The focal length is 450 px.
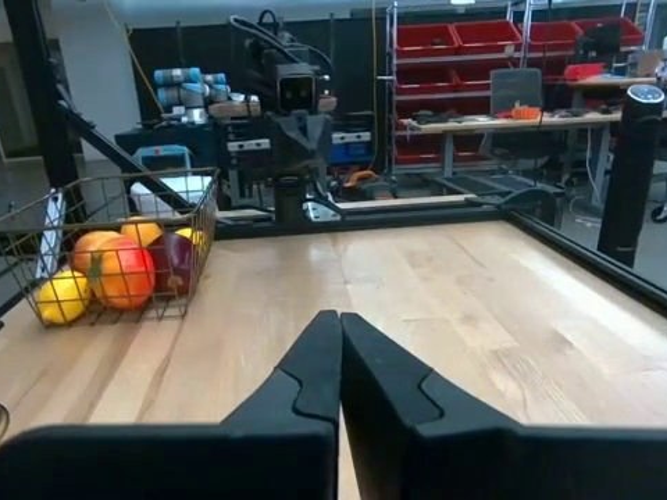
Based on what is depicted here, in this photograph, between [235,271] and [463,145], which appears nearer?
[235,271]

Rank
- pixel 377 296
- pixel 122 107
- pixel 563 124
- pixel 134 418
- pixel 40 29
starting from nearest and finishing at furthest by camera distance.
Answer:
pixel 134 418 → pixel 377 296 → pixel 40 29 → pixel 563 124 → pixel 122 107

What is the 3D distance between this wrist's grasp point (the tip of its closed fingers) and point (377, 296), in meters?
0.43

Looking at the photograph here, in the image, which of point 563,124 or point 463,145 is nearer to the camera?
point 563,124

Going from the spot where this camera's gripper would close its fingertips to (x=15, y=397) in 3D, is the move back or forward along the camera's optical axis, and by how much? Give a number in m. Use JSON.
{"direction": "forward", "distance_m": 0.259}

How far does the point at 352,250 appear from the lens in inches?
26.68

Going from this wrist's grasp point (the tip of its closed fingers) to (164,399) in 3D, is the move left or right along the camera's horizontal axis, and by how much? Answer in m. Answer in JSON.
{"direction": "left", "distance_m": 0.144}

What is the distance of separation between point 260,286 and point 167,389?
0.21 meters

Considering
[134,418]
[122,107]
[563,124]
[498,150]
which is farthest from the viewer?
[122,107]

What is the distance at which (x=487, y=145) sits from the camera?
11.941ft

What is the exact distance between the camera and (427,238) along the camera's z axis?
71.9 cm

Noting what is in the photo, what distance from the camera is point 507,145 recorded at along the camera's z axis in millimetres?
3643

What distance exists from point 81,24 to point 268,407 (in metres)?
4.77

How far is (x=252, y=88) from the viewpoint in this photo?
563 mm

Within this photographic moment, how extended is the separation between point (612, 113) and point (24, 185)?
15.517 ft

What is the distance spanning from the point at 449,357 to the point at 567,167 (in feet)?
12.48

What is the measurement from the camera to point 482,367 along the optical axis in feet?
1.31

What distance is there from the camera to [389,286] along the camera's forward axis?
559 mm

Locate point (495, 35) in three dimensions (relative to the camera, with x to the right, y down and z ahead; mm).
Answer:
(1420, -1897, 4063)

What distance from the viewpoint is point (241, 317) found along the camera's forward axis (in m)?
0.50

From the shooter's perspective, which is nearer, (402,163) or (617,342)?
(617,342)

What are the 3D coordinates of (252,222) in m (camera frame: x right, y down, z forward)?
(-0.142, -0.047, 0.774)

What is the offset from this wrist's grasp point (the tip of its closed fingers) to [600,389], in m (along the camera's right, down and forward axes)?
(0.208, 0.092, 0.258)

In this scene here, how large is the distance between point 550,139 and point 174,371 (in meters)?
3.86

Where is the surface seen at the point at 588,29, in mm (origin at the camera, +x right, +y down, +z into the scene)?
(2238, -1943, 4105)

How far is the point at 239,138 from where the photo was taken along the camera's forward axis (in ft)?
1.74

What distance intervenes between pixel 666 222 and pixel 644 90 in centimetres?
210.0
